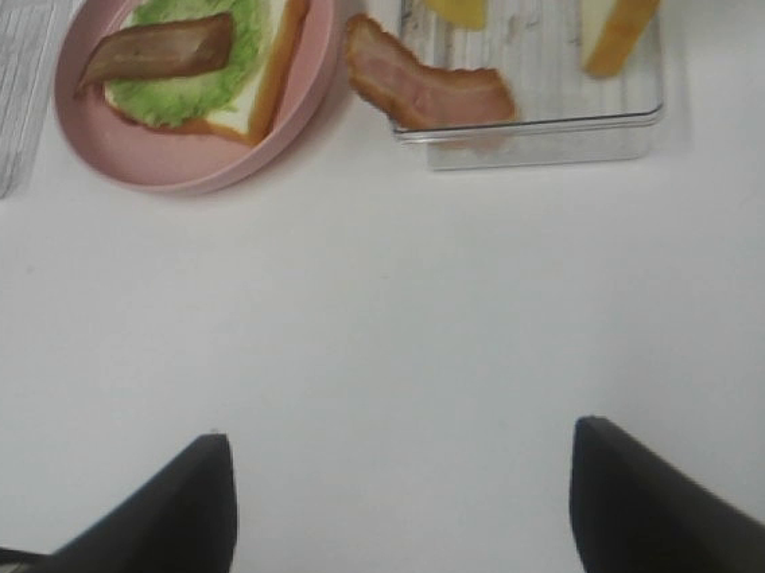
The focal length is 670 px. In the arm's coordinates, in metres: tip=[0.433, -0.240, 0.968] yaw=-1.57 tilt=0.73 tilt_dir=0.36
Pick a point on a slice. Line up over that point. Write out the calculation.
Slice: at (613, 23)
Going straight down, the gripper lands at: (518, 502)
Error right in the image: about 0.062 m
Error up in the image: about 0.219 m
Image right, in the arm's axes = (cos(yaw), sin(yaw)) = (cos(-1.57), sin(-1.57)) = (0.001, -1.000)
Image up, in the arm's axes = (-sin(yaw), cos(yaw)) = (1.000, 0.001)
Move = error right * image right + error up * image up = 0.062 * (0.001, -1.000) + 0.219 * (1.000, 0.001) = (0.219, -0.062) m
Goal = tip + move = (0.433, -0.240) + (0.219, -0.062) = (0.652, -0.302) m
Distance to move = sqrt(0.219^2 + (-0.062)^2) = 0.228 m
Lined up before the move (within 0.02 m)? 0.228 >= 0.02, so no
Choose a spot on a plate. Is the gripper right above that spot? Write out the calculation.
Plate: at (185, 164)
Going straight down, the gripper lands at: (518, 502)
Error right in the image: about -0.198 m
Error up in the image: about 0.207 m
Image right, in the arm's axes = (cos(yaw), sin(yaw)) = (cos(-1.57), sin(-1.57)) = (0.001, -1.000)
Image up, in the arm's axes = (-sin(yaw), cos(yaw)) = (1.000, 0.001)
Move = error right * image right + error up * image up = -0.198 * (0.001, -1.000) + 0.207 * (1.000, 0.001) = (0.207, 0.198) m
Goal = tip + move = (0.433, -0.240) + (0.207, 0.198) = (0.640, -0.042) m
Distance to move = sqrt(0.207^2 + 0.198^2) = 0.286 m
Lined up (within 0.02 m)? 0.286 >= 0.02, so no
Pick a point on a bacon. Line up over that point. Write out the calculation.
Bacon: at (182, 47)
Going straight down, the gripper lands at: (518, 502)
Error right in the image: about -0.192 m
Error up in the image: about 0.276 m
Image right, in the arm's axes = (cos(yaw), sin(yaw)) = (cos(-1.57), sin(-1.57)) = (0.001, -1.000)
Image up, in the arm's axes = (-sin(yaw), cos(yaw)) = (1.000, 0.001)
Move = error right * image right + error up * image up = -0.192 * (0.001, -1.000) + 0.276 * (1.000, 0.001) = (0.276, 0.192) m
Goal = tip + move = (0.433, -0.240) + (0.276, 0.192) = (0.709, -0.048) m
Distance to move = sqrt(0.276^2 + 0.192^2) = 0.336 m
Lined up before the move (within 0.02 m)? 0.336 >= 0.02, so no
